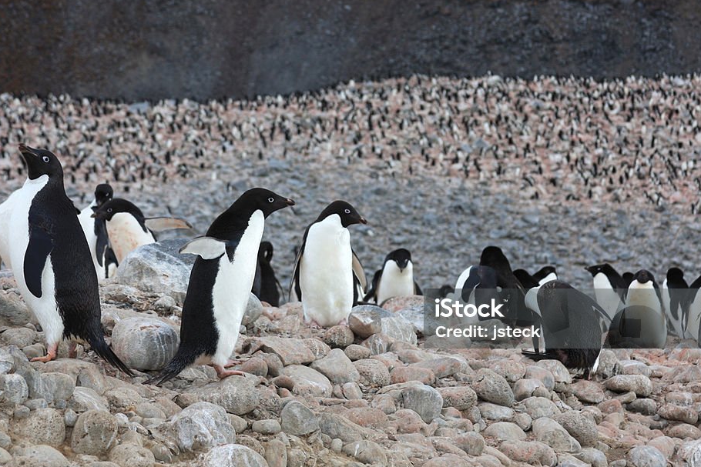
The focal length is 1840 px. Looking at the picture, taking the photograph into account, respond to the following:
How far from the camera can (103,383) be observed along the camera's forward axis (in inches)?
310

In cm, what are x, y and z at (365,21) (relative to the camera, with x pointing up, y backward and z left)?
(690, -5959, -49)

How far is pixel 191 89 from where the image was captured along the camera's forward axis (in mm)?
58359

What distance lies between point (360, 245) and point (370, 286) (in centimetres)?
453

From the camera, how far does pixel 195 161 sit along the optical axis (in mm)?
35273

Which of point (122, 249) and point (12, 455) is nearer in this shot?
point (12, 455)

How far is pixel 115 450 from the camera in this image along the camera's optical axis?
270 inches

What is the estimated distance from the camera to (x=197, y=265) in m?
8.64

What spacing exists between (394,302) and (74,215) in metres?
7.02

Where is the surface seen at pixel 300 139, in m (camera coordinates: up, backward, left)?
(1.89, -36.90, 1.00)

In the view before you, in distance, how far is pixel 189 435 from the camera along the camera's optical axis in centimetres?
720

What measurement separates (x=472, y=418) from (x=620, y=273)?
19659 mm

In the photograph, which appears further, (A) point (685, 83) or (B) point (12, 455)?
(A) point (685, 83)

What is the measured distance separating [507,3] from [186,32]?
10540 millimetres

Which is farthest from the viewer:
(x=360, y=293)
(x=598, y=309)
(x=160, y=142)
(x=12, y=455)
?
(x=160, y=142)

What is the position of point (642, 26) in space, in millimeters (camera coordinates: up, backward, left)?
(6478, -57386, -9115)

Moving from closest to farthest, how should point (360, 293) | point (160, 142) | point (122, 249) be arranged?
point (360, 293)
point (122, 249)
point (160, 142)

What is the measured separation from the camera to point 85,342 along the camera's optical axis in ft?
27.3

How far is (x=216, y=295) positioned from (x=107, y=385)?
80cm

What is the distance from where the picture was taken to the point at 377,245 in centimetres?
2978

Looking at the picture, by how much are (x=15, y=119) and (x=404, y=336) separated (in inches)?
1206

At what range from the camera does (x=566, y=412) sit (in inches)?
396

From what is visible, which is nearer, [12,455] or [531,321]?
[12,455]
